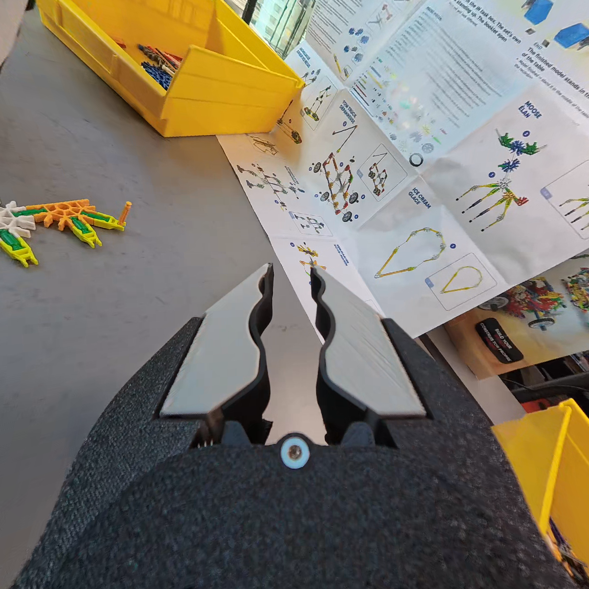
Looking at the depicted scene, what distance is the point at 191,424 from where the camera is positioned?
0.199 feet

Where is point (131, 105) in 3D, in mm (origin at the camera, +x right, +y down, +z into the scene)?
(-193, -224, 292)

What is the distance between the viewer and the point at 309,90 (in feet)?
1.41

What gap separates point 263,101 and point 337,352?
1.485 feet

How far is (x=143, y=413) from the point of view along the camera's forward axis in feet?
0.21

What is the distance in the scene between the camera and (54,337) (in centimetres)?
14.4

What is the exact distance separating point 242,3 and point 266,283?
676.8 cm

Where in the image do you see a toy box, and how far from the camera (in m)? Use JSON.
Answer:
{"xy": [525, 318], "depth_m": 0.356}

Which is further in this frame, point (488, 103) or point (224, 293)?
point (488, 103)

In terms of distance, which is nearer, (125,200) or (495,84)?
(125,200)

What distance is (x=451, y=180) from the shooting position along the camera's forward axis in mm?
323

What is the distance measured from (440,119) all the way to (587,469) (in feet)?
1.47

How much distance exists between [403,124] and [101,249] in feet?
1.29

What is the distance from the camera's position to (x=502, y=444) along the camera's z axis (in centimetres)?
25.8

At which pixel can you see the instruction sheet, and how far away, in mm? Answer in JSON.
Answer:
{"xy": [398, 197], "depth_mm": 358}

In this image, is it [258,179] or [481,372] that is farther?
[481,372]

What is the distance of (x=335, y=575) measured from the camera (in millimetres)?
38

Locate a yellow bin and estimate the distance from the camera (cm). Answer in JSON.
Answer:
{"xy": [191, 73], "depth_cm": 25.4}

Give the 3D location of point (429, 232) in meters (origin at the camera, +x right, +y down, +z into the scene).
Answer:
(0.187, -0.086, 0.341)

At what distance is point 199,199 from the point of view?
0.911 feet
